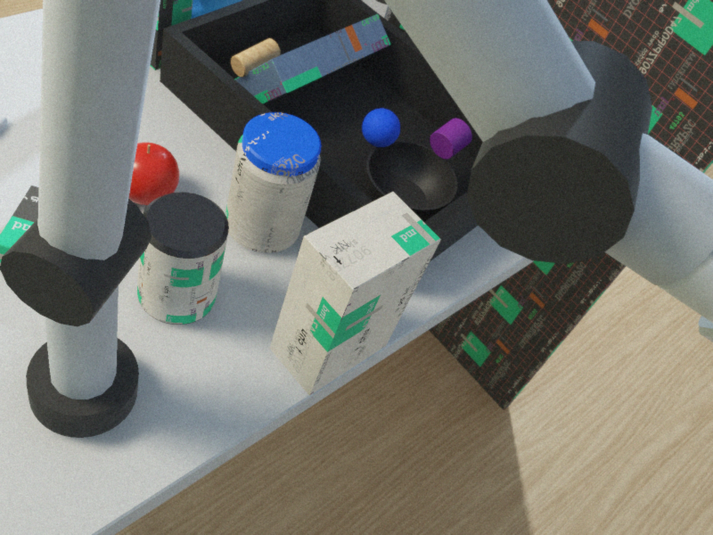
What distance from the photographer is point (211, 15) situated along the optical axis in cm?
91.3

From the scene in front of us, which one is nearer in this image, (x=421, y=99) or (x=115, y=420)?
(x=115, y=420)

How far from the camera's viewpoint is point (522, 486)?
176.9cm

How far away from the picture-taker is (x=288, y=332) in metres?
0.705

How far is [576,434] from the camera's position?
1889 mm

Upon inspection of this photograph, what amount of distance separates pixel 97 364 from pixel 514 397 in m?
1.373

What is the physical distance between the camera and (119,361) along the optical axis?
2.173 ft

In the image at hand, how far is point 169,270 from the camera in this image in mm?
670

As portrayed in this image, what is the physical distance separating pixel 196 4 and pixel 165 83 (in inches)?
6.37

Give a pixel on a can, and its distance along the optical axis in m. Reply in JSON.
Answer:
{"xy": [182, 258], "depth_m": 0.656}

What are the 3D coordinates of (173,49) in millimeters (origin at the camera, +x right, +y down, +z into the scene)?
(-205, -244, 883)

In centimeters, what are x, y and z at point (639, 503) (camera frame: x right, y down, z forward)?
(65.3, 54.4, 181.7)

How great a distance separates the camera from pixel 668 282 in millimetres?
342

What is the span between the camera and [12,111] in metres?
0.849

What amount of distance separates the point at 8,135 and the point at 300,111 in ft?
1.083

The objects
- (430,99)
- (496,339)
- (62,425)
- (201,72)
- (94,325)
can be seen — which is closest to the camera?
(94,325)

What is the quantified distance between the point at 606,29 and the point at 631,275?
1143 mm

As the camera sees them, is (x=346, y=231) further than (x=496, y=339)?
No

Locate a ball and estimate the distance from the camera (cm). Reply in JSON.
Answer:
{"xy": [381, 127], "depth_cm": 86.1}
